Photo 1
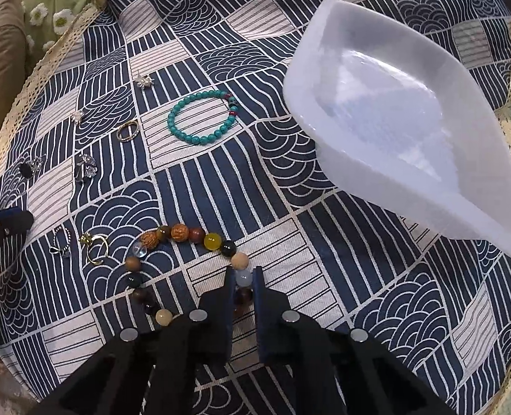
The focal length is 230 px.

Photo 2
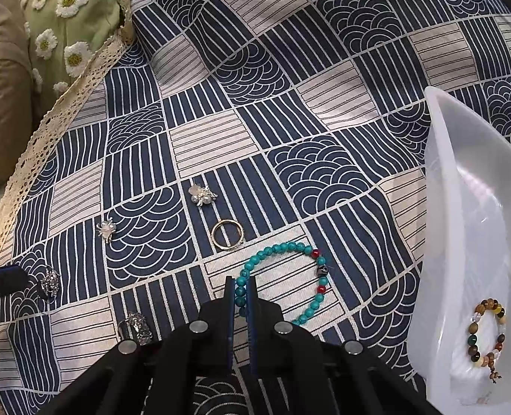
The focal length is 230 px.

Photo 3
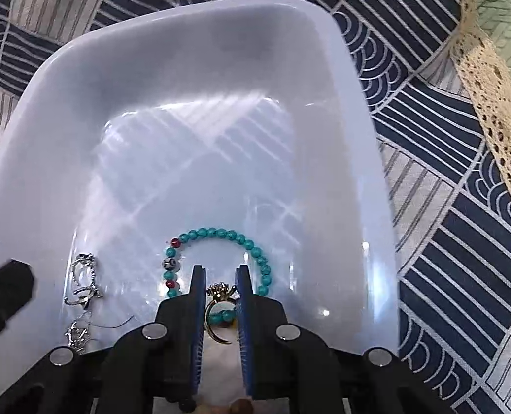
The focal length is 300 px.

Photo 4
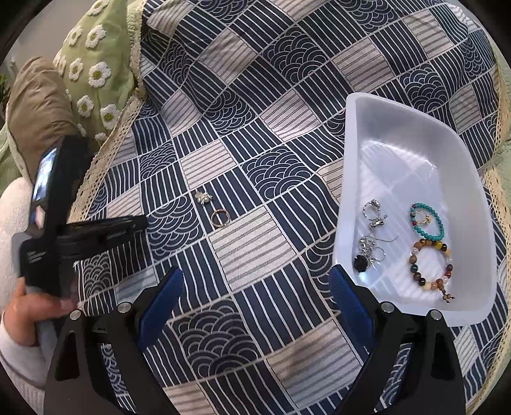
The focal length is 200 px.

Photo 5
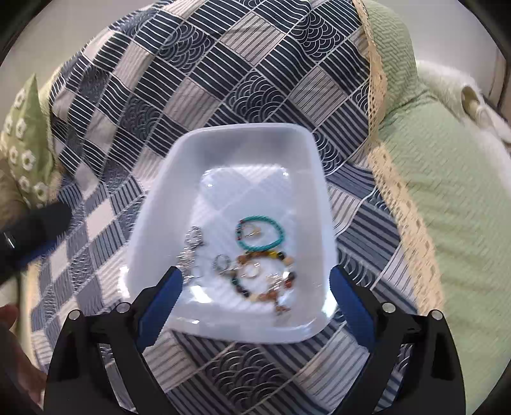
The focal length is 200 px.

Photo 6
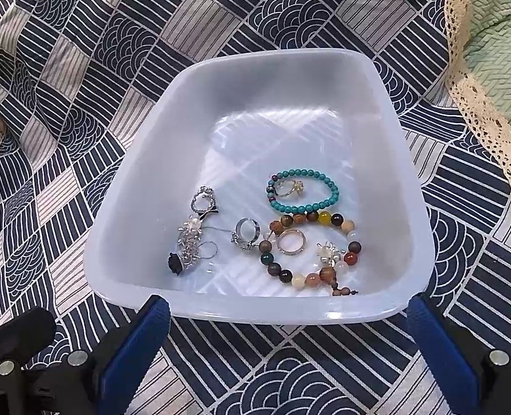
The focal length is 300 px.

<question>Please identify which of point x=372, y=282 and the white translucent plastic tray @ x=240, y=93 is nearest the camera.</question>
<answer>point x=372, y=282</answer>
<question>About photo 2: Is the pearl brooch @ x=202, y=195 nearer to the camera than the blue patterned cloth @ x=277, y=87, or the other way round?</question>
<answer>the pearl brooch</answer>
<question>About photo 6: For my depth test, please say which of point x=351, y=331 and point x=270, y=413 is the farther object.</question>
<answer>point x=351, y=331</answer>
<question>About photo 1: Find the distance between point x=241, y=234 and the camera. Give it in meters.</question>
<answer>about 0.135 m</answer>
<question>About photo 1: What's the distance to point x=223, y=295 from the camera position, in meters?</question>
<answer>about 0.089 m</answer>
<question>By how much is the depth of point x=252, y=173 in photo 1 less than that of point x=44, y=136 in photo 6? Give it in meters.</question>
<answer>0.236 m</answer>
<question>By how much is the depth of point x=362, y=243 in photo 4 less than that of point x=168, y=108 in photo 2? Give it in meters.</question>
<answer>0.058 m</answer>
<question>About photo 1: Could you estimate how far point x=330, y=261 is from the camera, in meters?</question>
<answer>about 0.130 m</answer>
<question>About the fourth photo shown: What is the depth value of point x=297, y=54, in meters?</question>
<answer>about 0.208 m</answer>
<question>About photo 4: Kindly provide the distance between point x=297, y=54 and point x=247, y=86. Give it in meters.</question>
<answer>about 0.096 m</answer>
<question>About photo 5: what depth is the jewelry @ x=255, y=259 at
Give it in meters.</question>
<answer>about 0.236 m</answer>
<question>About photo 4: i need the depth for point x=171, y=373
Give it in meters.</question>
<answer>about 0.144 m</answer>
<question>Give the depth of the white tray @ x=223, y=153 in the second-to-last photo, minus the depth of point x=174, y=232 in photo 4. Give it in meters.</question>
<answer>0.092 m</answer>
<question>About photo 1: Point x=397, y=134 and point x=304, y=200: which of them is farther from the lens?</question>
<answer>point x=397, y=134</answer>
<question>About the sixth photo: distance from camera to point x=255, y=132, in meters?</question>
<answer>about 0.322 m</answer>
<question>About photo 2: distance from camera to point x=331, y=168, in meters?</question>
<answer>about 0.189 m</answer>
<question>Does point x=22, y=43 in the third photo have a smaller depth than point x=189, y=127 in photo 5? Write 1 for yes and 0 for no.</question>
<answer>1</answer>
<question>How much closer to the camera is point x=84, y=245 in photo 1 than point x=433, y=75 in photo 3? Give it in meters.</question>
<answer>0.051 m</answer>
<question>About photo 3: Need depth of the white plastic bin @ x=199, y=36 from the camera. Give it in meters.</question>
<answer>about 0.180 m</answer>
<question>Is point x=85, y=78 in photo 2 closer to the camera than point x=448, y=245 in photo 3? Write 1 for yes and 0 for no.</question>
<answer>0</answer>
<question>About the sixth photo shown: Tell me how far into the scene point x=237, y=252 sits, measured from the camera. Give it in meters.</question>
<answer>about 0.234 m</answer>
